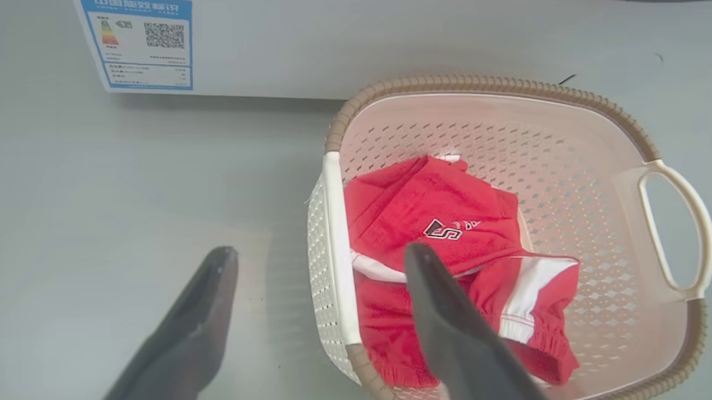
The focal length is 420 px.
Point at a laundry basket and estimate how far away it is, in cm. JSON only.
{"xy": [547, 140], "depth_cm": 40.2}
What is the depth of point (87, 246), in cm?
35.3
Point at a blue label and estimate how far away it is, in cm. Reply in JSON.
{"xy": [141, 25], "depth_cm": 29.8}
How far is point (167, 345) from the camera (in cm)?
7.4
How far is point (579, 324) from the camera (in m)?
0.388
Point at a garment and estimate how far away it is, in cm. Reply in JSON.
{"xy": [418, 202], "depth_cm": 36.7}
